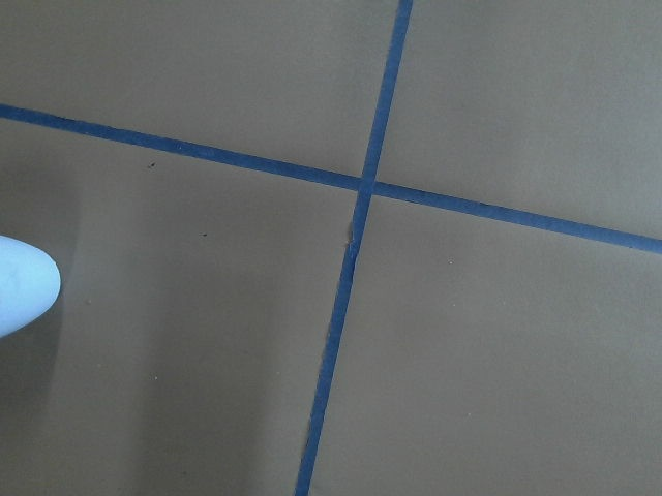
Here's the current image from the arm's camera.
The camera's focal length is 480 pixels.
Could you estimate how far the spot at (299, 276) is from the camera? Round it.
The camera is 35 centimetres from the spot at (299, 276).

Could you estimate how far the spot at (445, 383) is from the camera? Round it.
The camera is 35 centimetres from the spot at (445, 383).

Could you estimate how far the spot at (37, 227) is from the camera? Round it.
The camera is 35 centimetres from the spot at (37, 227).

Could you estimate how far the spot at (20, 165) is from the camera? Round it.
The camera is 36 centimetres from the spot at (20, 165).

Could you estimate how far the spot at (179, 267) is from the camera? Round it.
The camera is 35 centimetres from the spot at (179, 267).

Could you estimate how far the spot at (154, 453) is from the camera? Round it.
The camera is 35 centimetres from the spot at (154, 453).

